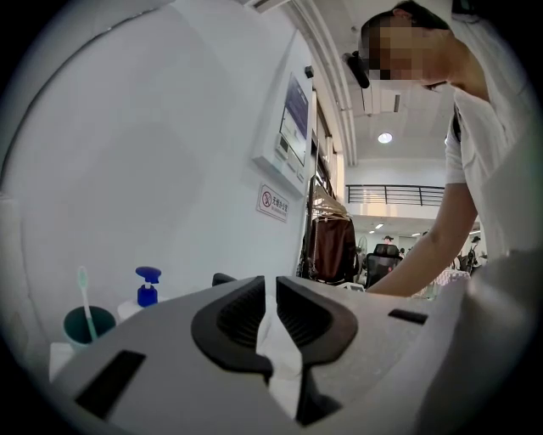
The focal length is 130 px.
Query: Please tell me the depth of the clothes rail at [330, 245] as seen from the camera. Report lengths in cm. Number only.
Result: 125.6
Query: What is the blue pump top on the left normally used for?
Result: Dispensing liquid, such as soap
Query: Next, the distance between the clothes rail at [330, 245] and the prohibition notice at [273, 202]. Report lengths in cm. Number only.
Result: 99.5
Query: Estimate the camera's range to the spot at pixel [339, 134]. Report lengths in cm. Number only.
Result: 359.5
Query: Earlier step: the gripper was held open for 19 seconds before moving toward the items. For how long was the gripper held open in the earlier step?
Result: 19 seconds
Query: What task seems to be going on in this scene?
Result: Someone seems to be using a gripper to handle or arrange toiletries.
Query: What's farther from the viewpoint: the prohibition notice at [273, 202] or the spot at pixel [172, 284]?
Result: prohibition notice at [273, 202]
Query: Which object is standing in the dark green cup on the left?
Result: Toothbrush
